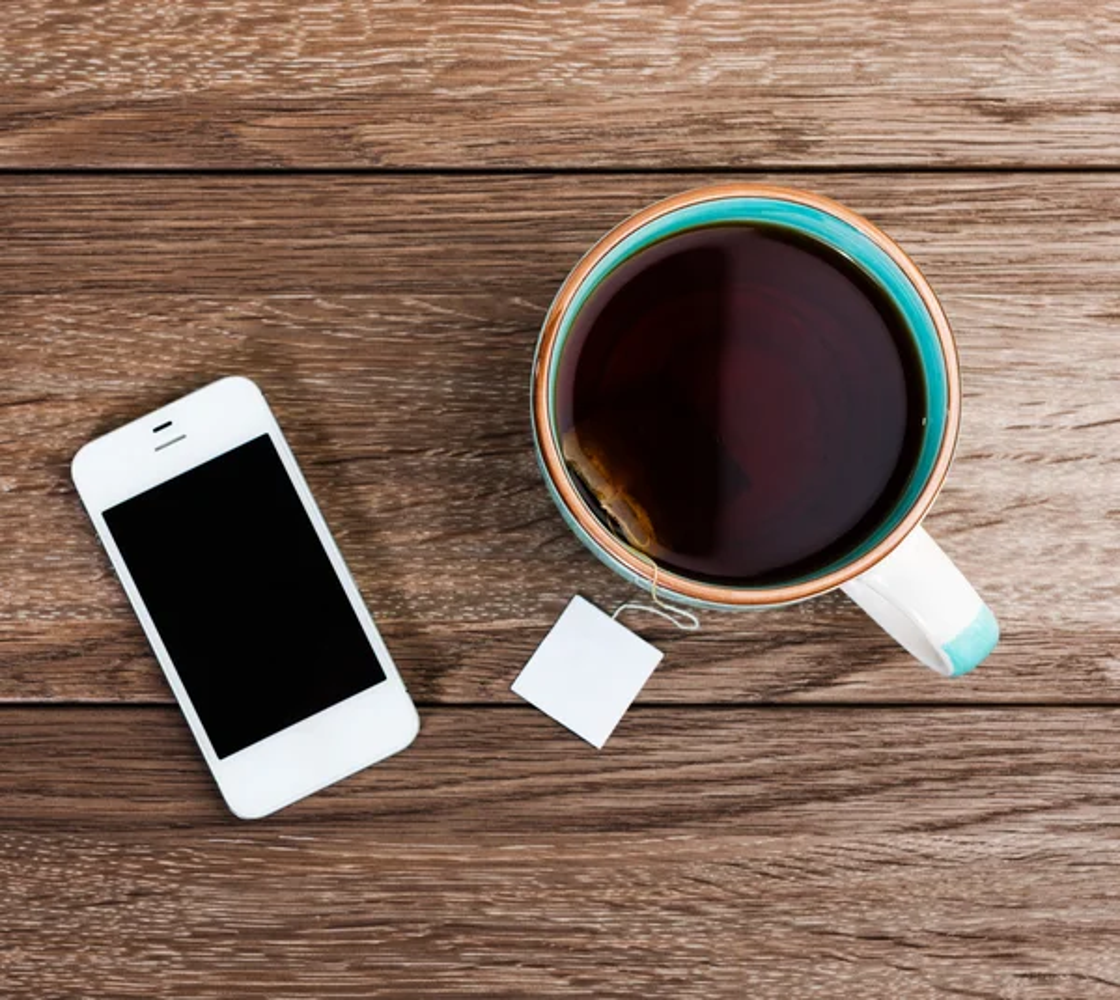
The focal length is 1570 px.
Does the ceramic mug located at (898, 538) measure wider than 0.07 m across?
yes
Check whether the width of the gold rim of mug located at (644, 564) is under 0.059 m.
no
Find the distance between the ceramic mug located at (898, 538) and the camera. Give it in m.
0.379
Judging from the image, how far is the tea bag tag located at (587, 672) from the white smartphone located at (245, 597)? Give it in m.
0.100
